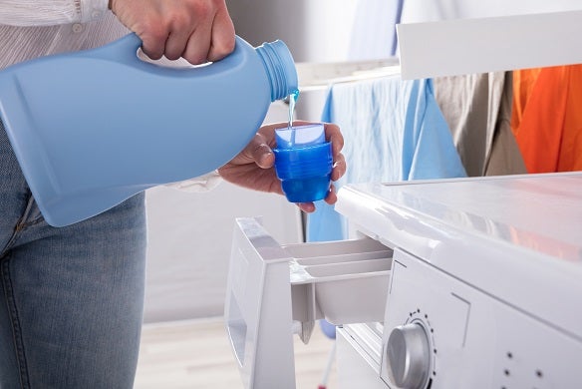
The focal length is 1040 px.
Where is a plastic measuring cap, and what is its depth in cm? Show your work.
Location: (303, 163)
Edges: (299, 126), (308, 201)
Size in the image = sqrt((308 - 299)^2 + (201 - 126)^2) = 76 px
Real size ≈ 7.8 cm
Distance from the camera = focal length * real size / size in the image = 1040 * 7.8 / 76 = 106.7 cm
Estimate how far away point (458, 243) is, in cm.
84.0
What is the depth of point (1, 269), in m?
1.175
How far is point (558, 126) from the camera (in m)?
1.411
